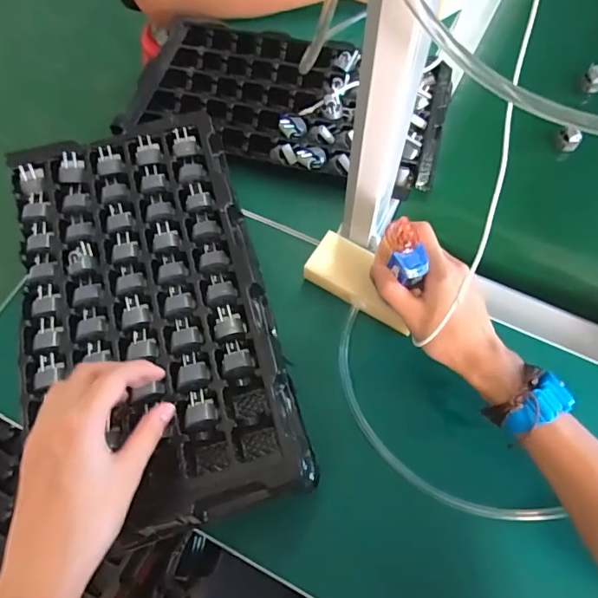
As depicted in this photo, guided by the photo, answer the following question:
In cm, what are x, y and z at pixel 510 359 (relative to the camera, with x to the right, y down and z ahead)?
(17.0, 4.9, 39.0)

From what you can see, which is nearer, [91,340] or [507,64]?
[91,340]

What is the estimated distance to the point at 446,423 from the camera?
16.99 inches

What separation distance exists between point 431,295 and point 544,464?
0.507ft

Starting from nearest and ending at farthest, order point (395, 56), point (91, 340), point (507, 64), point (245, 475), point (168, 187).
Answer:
point (395, 56), point (245, 475), point (91, 340), point (168, 187), point (507, 64)

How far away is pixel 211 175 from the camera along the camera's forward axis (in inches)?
17.74

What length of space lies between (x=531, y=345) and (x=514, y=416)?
0.500 feet

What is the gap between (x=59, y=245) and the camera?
0.435 metres

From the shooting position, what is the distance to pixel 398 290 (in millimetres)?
404

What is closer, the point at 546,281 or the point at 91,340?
the point at 91,340

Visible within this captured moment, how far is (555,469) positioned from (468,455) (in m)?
0.069

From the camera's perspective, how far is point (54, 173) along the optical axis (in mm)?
461

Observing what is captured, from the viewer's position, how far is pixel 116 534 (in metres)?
0.280

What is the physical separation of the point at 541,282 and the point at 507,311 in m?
0.165

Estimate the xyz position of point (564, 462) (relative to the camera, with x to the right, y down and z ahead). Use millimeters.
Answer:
(198, 122, 361)

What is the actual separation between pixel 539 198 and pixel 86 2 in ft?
5.920

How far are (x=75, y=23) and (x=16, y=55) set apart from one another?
0.240 m

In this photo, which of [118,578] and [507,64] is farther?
[507,64]

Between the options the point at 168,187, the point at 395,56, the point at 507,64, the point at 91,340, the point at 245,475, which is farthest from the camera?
the point at 507,64

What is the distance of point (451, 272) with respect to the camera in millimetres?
401

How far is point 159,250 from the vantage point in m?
0.434

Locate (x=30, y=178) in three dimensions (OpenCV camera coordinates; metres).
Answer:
(-0.253, -0.113, 0.456)

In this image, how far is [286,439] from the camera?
352 millimetres
